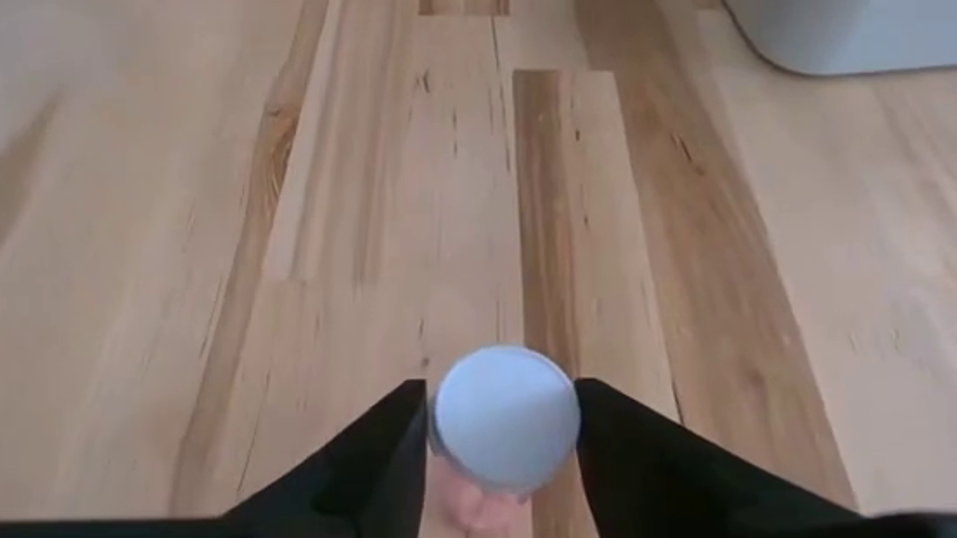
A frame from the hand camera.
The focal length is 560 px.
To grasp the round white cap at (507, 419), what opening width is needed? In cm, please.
2.5

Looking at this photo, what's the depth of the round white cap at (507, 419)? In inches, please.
3.8

